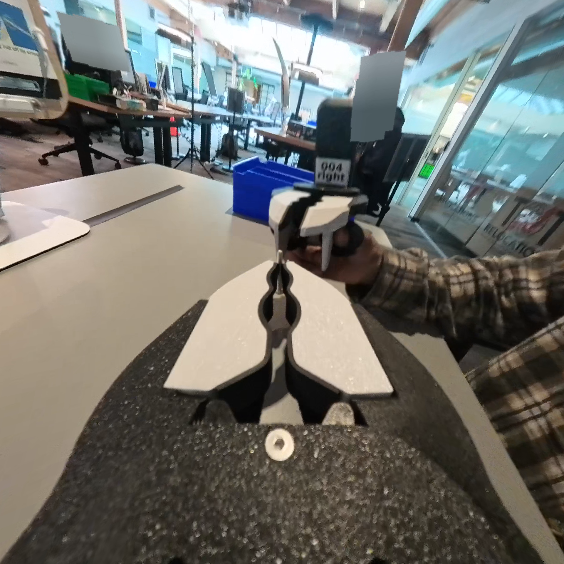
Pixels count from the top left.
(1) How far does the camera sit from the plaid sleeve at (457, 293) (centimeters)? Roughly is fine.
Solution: 35 centimeters
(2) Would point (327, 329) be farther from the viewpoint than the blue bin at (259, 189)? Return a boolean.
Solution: False
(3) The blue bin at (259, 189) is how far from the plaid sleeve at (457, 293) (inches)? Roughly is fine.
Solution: 16 inches
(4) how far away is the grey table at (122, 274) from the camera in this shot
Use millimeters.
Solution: 311 millimeters
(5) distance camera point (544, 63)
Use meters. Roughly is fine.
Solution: 2.45 meters
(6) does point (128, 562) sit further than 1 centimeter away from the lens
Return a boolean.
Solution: True
